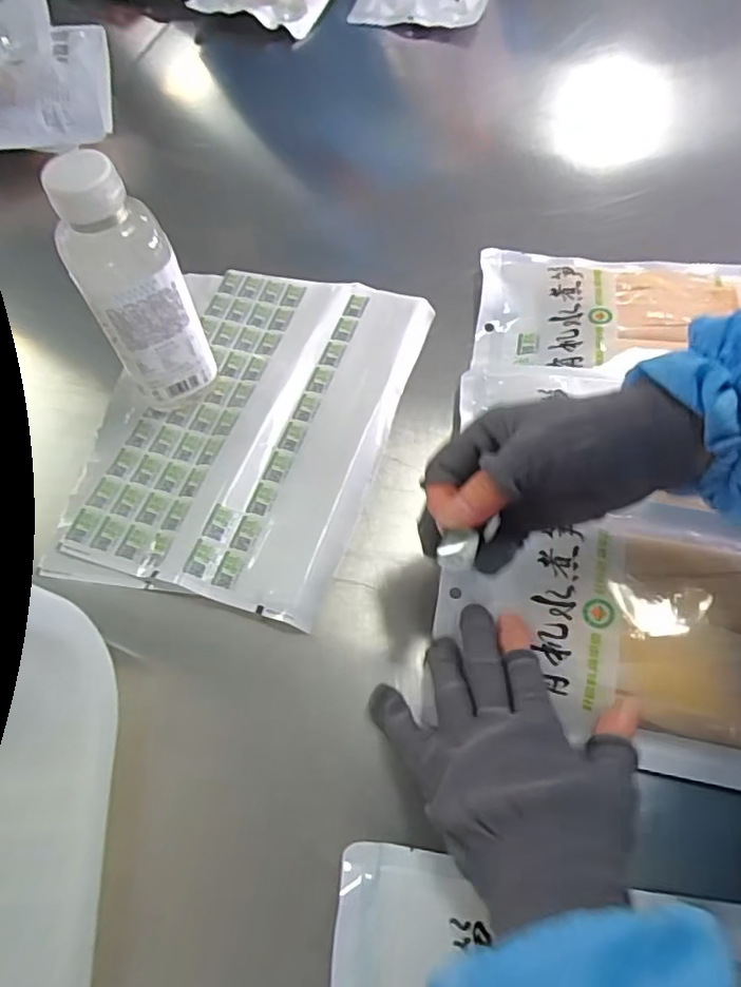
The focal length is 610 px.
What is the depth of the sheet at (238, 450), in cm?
46.2
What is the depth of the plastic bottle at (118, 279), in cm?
40.8
